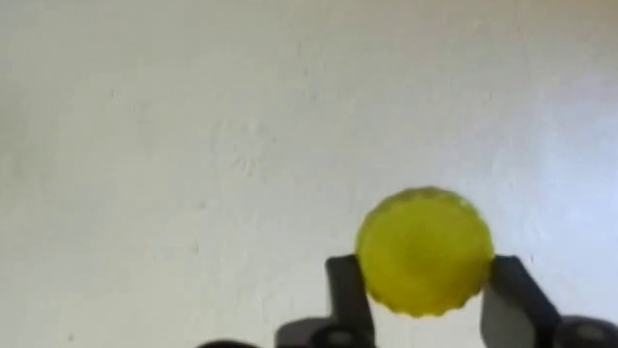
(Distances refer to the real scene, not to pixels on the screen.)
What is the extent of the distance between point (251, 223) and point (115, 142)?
0.095m

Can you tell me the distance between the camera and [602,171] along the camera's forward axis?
0.661 m

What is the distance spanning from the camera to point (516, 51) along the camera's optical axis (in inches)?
22.87

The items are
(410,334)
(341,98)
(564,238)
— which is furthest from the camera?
(564,238)

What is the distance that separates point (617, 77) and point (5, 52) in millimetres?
543

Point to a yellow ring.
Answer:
(424,236)

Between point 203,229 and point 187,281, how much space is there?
0.099ft

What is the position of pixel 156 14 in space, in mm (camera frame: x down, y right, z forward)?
(-84, -81, 385)

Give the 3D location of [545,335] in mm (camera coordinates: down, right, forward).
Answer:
(30, 44, 132)

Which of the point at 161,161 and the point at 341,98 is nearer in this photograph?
the point at 161,161

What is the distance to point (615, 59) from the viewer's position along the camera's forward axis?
0.672m

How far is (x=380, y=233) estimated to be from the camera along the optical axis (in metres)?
0.165

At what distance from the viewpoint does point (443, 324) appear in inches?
20.71

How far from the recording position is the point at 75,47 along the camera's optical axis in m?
0.357

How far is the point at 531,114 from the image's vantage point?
59.3cm

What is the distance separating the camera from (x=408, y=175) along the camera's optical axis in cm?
50.5

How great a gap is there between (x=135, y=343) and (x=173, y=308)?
0.028 m

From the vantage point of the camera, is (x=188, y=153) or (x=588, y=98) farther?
(x=588, y=98)
